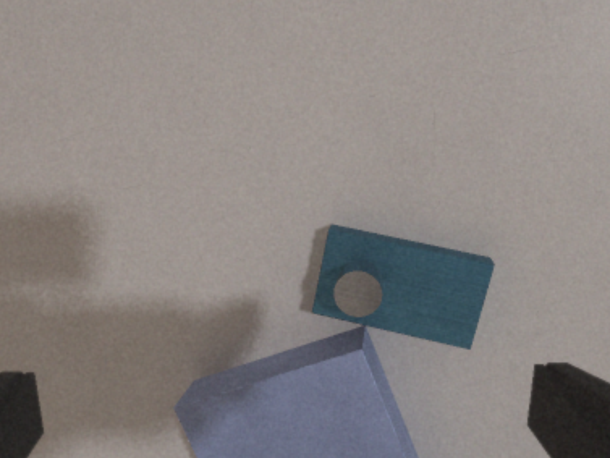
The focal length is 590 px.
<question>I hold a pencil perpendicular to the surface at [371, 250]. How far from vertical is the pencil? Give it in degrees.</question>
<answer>1°</answer>
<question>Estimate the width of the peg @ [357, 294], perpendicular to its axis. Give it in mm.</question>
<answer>18 millimeters</answer>
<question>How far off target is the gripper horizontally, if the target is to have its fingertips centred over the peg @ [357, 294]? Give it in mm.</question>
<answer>18 millimeters</answer>
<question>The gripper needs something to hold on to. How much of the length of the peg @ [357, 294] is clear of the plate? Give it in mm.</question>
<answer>16 millimeters</answer>
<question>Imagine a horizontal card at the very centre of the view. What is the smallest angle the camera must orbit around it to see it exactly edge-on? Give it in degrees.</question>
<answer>76°</answer>
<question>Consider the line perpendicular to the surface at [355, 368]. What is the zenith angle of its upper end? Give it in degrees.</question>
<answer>0°</answer>
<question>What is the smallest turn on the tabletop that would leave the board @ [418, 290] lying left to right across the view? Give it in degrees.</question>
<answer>11°</answer>
